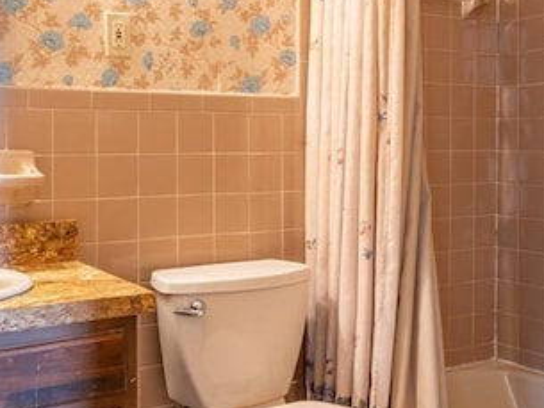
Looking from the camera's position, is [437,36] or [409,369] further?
[437,36]

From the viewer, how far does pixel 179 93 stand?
188 cm

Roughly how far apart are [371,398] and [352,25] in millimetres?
958

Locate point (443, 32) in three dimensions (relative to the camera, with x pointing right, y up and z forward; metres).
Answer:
(0.58, 0.58, 2.38)

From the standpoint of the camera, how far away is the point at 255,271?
1.81 m

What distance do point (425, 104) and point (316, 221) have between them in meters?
0.64

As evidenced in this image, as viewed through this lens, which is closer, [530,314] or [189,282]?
[189,282]

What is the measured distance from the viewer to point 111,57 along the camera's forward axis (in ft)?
5.81

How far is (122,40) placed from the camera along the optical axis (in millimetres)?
1777

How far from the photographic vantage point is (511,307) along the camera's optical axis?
2.53 metres

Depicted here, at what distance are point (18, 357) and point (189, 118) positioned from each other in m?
0.84

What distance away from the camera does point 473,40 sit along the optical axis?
2.44 metres

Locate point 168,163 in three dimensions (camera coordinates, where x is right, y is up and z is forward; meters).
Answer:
(-0.28, 0.11, 1.88)

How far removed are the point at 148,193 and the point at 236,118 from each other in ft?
1.10

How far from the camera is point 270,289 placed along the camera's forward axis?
1779mm

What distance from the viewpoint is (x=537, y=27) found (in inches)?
93.4

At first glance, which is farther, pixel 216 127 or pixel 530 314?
pixel 530 314

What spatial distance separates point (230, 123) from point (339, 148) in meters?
0.32

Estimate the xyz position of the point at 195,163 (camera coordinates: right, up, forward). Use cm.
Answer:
(-21, 11, 192)

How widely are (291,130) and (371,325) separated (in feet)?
1.99

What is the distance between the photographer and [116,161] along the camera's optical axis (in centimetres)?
180
